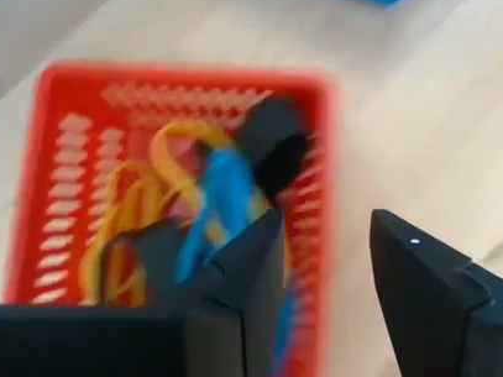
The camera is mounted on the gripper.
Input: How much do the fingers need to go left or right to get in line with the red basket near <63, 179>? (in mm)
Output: Roughly 102 millimeters left for the red basket near <63, 179>.
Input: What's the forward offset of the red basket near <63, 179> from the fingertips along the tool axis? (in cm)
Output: 5.3 centimeters forward.
